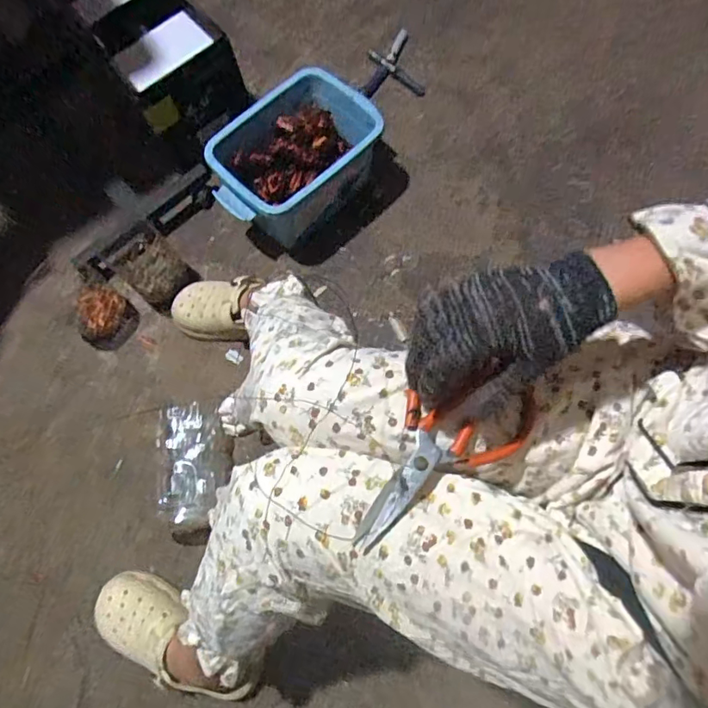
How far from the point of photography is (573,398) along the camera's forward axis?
1.527 feet

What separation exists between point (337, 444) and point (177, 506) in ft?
1.344

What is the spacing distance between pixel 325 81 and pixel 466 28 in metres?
0.425

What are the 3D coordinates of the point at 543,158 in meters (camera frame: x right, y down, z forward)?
(0.358, -0.372, 0.995)

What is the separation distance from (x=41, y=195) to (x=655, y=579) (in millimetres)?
1054

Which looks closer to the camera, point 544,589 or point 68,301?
point 544,589

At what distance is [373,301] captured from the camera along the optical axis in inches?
36.12

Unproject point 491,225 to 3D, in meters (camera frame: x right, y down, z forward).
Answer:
(0.250, -0.234, 0.955)

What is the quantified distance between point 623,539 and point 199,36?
0.895 metres

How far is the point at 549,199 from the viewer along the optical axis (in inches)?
38.19

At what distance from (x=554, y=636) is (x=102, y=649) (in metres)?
0.673

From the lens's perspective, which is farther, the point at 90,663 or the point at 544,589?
the point at 90,663

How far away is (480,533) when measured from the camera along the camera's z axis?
43.0 cm

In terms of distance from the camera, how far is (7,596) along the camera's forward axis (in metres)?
0.816

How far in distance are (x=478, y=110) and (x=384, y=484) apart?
83.2cm

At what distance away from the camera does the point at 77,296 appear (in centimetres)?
90.2

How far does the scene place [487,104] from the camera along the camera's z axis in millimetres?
1006

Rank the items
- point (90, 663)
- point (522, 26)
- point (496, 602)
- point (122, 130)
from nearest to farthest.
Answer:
point (496, 602)
point (90, 663)
point (122, 130)
point (522, 26)

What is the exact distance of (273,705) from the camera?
0.759m

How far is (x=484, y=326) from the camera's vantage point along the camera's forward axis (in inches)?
14.43

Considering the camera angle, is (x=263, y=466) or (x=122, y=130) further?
(x=122, y=130)

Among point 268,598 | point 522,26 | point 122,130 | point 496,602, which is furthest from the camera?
point 522,26

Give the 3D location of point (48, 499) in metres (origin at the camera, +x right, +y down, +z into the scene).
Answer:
(-0.511, 0.244, 0.878)
